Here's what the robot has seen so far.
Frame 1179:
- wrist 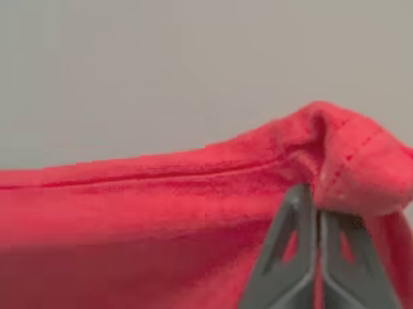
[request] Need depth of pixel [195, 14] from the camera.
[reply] 0.27 m, roughly.
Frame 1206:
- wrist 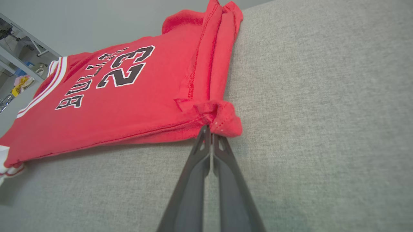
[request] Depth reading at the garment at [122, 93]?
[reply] Estimated at 0.19 m.
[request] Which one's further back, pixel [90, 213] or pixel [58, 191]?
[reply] I think pixel [58, 191].
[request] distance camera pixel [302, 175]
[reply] Roughly 0.10 m.
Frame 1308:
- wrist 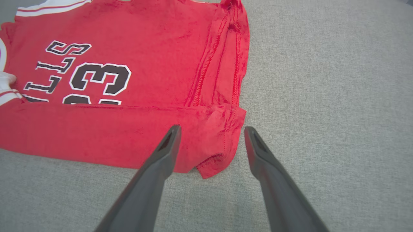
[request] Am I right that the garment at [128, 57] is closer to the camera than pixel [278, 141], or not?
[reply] No.
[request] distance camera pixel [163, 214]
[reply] I'd estimate 0.15 m.
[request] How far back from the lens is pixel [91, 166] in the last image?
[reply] Approximately 0.17 m.
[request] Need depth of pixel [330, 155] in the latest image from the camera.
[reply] It's 0.16 m away.
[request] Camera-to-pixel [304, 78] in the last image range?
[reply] About 0.19 m from the camera.
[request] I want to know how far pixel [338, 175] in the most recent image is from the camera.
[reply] I'd estimate 0.15 m.
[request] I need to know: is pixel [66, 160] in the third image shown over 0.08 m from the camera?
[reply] Yes.
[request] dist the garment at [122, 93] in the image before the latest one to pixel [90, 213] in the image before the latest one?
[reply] About 0.13 m.
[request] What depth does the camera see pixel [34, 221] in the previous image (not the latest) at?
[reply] I'd estimate 0.16 m.
